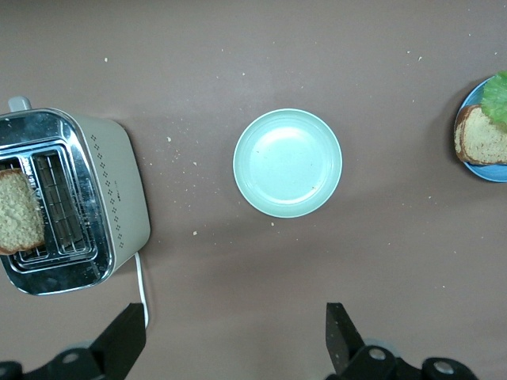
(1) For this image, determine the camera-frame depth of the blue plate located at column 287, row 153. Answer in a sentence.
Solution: Its depth is about 22.5 in.
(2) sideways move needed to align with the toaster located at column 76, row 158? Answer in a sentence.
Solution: That's 8.8 in to the left.
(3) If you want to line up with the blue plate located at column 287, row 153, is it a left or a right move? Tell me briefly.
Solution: The blue plate located at column 287, row 153? right.
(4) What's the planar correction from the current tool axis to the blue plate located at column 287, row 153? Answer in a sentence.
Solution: It's 2.7 in to the right and 3.9 in up in the gripper's frame.
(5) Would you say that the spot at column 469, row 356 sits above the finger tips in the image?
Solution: No.
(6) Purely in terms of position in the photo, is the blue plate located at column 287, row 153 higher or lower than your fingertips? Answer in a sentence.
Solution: In the photo, the blue plate located at column 287, row 153 appears higher than the fingertips.
